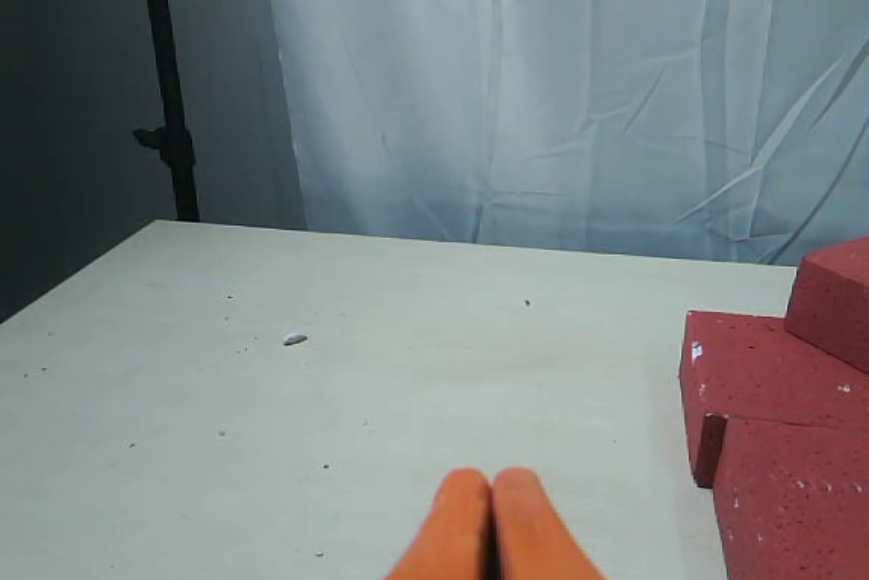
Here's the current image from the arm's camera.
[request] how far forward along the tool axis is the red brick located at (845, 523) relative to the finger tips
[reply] Approximately 166 mm
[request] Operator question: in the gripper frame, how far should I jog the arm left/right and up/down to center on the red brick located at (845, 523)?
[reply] 151 mm right, 115 mm down
